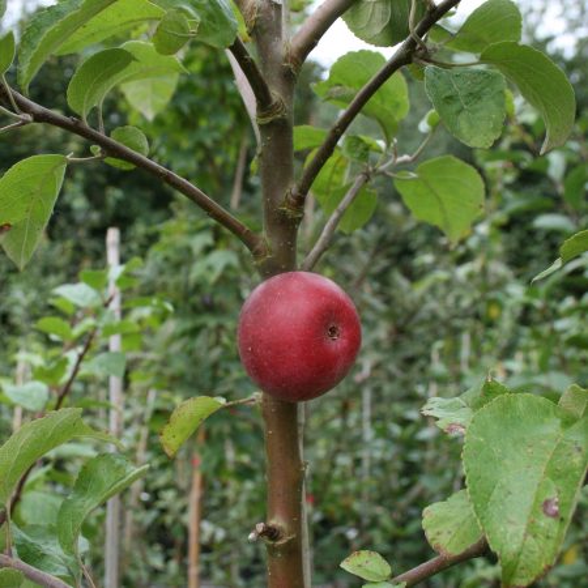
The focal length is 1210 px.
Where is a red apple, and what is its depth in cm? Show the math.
Location: (298, 336)
Edges: (286, 399), (309, 272)
Size in pixels = √((309 - 286)² + (399 - 272)²) = 129 px
True size ≈ 7.0 cm
Distance from the camera = focal length · true size / size in pixels = 1210 · 7.0 / 129 = 65.7 cm
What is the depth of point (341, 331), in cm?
68.0
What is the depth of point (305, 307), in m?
0.654
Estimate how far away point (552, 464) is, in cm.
50.7
